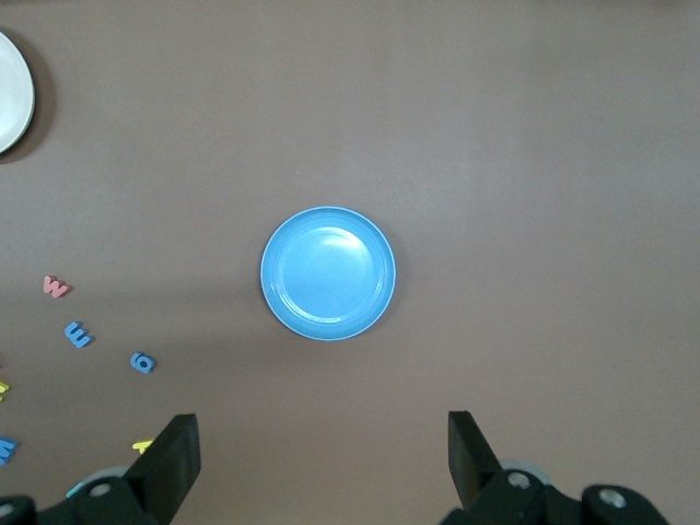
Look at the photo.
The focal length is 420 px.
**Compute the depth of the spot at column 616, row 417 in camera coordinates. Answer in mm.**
Looking through the camera, the spot at column 616, row 417 is about 671 millimeters away.

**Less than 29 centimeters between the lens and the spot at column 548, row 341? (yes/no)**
No

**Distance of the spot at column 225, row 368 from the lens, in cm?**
Measured from the camera, the spot at column 225, row 368 is 65.0 centimeters away.

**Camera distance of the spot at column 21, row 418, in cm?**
The spot at column 21, row 418 appears at a camera distance of 64.9 centimeters.

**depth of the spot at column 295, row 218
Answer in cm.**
The z-distance from the camera to the spot at column 295, row 218 is 61.1 centimeters.

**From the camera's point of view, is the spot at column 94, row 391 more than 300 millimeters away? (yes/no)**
Yes

